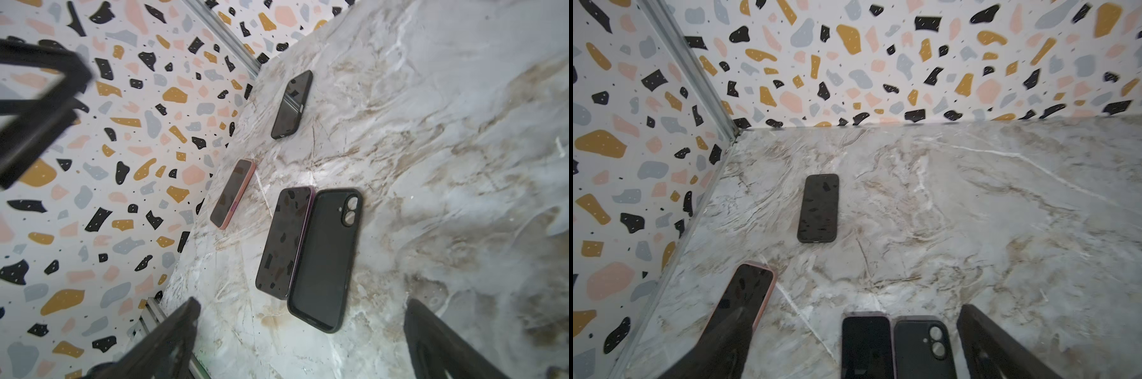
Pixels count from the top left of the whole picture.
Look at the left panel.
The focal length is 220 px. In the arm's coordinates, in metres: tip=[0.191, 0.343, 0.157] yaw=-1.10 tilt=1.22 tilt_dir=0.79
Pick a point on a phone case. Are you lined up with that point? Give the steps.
Phone case: at (326, 258)
Where the gripper would land if it went straight down: (406, 331)
Error right in the image ≈ -0.071 m
Error up in the image ≈ 0.073 m
Image right, in the arm's axes = (cos(yaw), sin(yaw)) = (cos(-1.10), sin(-1.10)) = (0.454, -0.891)
Image up, in the arm's axes = (-sin(yaw), cos(yaw)) = (0.891, 0.454)
Move = error right × image right + error up × image up = -0.071 × (0.454, -0.891) + 0.073 × (0.891, 0.454) = (0.033, 0.096) m
Goal = tip + move = (0.191, 0.343) + (0.033, 0.096) = (0.224, 0.439) m
Distance to move = √(0.033² + 0.096²) = 0.102 m
Lined up (within 0.02 m)? 0.102 ≥ 0.02, so no
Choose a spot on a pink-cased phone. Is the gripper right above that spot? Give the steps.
Pink-cased phone: at (232, 194)
Where the gripper would land if it went straight down: (406, 331)
Error right in the image ≈ -0.285 m
Error up in the image ≈ 0.247 m
Image right, in the arm's axes = (cos(yaw), sin(yaw)) = (cos(-1.10), sin(-1.10)) = (0.454, -0.891)
Image up, in the arm's axes = (-sin(yaw), cos(yaw)) = (0.891, 0.454)
Move = error right × image right + error up × image up = -0.285 × (0.454, -0.891) + 0.247 × (0.891, 0.454) = (0.091, 0.366) m
Goal = tip + move = (0.191, 0.343) + (0.091, 0.366) = (0.282, 0.709) m
Distance to move = √(0.091² + 0.366²) = 0.377 m
Lined up (within 0.02 m)? 0.377 ≥ 0.02, so no
